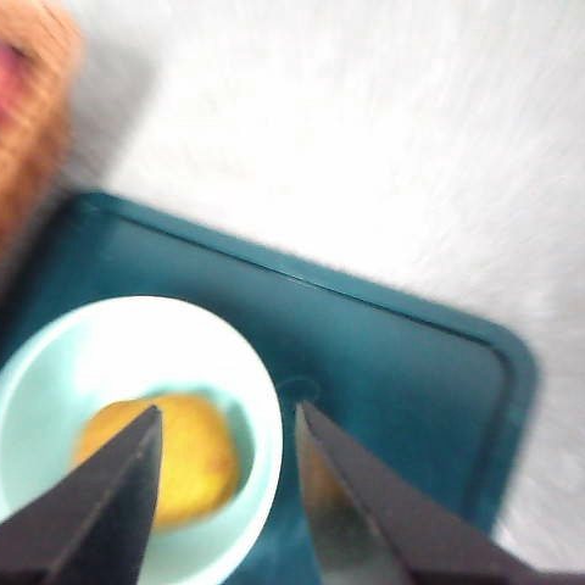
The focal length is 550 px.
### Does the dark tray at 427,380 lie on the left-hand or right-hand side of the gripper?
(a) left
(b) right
b

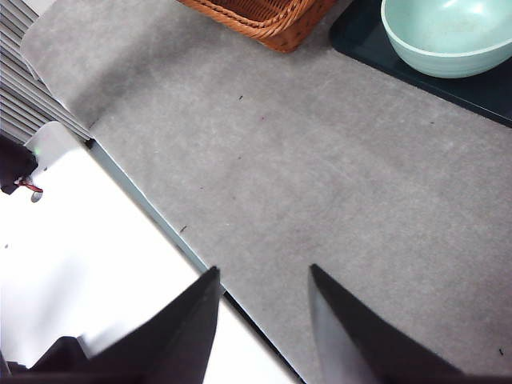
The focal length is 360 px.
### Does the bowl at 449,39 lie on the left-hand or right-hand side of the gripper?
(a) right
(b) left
a

